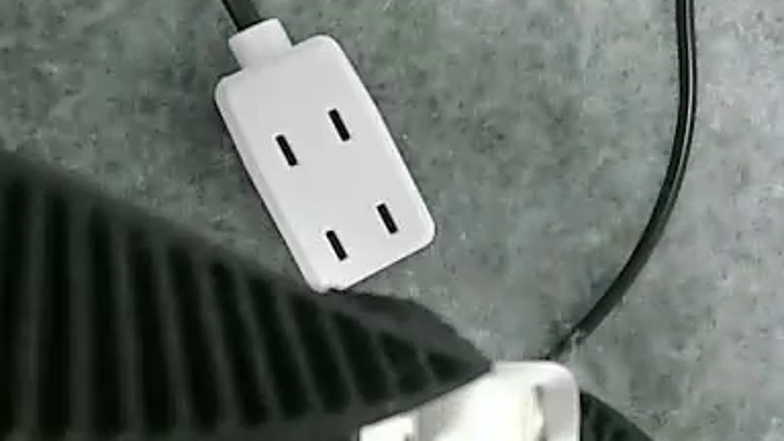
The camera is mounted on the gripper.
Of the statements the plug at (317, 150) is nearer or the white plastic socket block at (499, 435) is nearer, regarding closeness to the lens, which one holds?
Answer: The white plastic socket block is nearer.
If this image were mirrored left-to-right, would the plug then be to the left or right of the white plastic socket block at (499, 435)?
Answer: Right.
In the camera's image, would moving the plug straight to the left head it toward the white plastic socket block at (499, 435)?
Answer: No.
